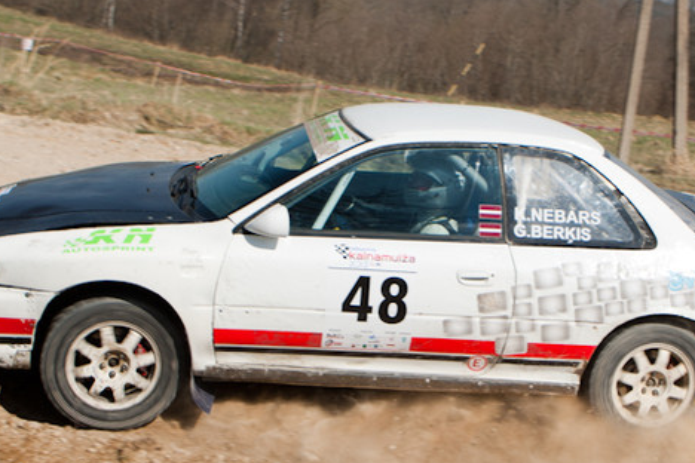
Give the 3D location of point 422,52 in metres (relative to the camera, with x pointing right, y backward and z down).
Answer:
(3.93, -46.79, -9.37)

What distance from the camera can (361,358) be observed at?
4687 millimetres

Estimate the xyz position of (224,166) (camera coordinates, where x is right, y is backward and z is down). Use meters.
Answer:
(-0.73, -5.38, -0.39)

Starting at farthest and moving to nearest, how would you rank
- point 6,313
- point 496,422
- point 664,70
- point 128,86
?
point 664,70
point 128,86
point 496,422
point 6,313

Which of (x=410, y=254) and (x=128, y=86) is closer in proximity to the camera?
(x=410, y=254)

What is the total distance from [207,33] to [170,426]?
49.2 metres

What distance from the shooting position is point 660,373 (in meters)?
5.00

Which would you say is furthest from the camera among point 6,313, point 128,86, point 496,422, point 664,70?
point 664,70

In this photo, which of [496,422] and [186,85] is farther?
[186,85]

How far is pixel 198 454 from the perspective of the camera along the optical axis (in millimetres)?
4515

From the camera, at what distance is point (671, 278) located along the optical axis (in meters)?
4.87

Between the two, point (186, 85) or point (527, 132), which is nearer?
point (527, 132)

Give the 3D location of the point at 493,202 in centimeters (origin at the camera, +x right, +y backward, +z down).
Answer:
(77, -479, -15)

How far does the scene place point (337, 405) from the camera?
523cm

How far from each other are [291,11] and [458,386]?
41.3 meters

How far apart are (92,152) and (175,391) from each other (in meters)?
6.83

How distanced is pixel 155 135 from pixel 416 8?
145ft

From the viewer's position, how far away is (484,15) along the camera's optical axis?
49.4m

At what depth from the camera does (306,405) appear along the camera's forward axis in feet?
16.9

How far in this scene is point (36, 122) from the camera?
11679 millimetres

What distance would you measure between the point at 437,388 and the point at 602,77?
42.2 meters

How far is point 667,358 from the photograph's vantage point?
498 centimetres

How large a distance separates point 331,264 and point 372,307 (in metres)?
0.30
